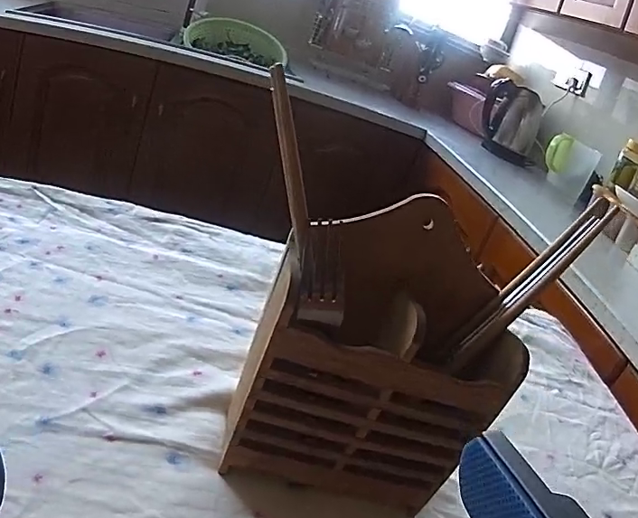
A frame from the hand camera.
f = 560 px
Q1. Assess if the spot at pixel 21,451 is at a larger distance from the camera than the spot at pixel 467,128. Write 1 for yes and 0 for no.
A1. 0

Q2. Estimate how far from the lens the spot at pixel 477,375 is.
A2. around 32 cm

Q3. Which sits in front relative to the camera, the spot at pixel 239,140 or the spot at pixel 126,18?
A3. the spot at pixel 239,140

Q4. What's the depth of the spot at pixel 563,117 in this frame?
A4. around 172 cm

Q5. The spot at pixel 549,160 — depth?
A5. around 135 cm

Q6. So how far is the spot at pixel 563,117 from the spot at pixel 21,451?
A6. around 185 cm

